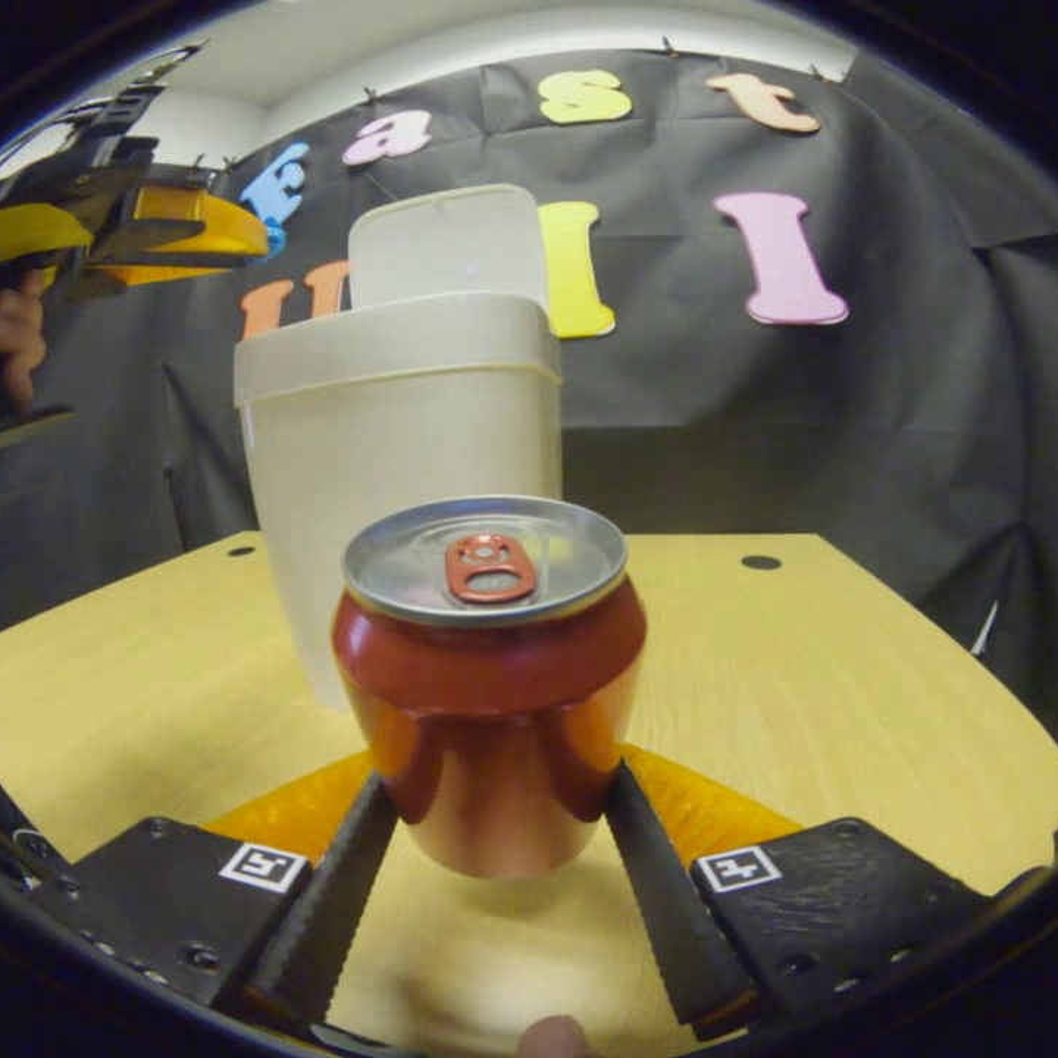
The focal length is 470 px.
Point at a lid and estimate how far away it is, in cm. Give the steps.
Location: (479, 560)
Edge pixels: (343, 562), (625, 562)
Size in pixels = 625 - 343 = 282 px
Real size ≈ 5.5 cm
Depth = focal length × real size / size in pixels = 470 × 5.5 / 282 = 9.2 cm
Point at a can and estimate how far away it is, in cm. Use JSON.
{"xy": [492, 619], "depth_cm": 7.4}
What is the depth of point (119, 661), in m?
0.38
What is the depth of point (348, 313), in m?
0.22
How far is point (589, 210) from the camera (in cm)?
58.1
